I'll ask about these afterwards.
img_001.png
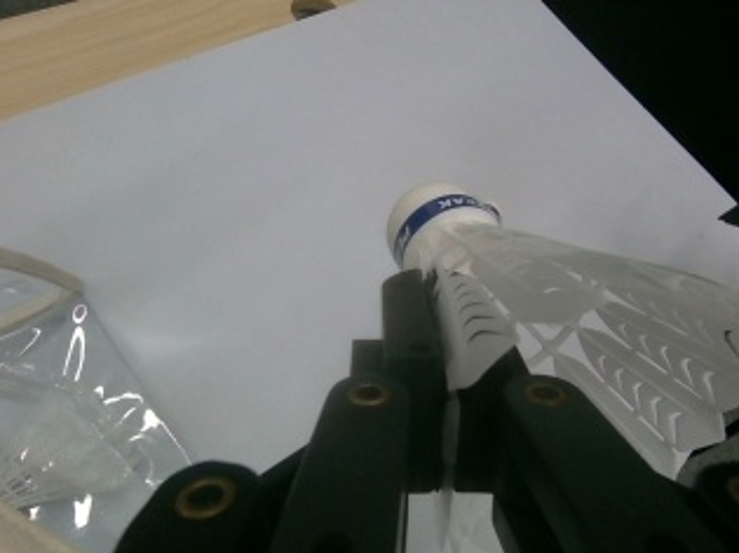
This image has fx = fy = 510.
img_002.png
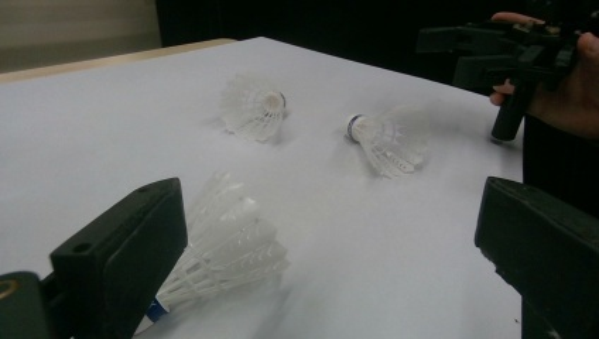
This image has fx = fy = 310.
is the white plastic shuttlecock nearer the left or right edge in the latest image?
Right.
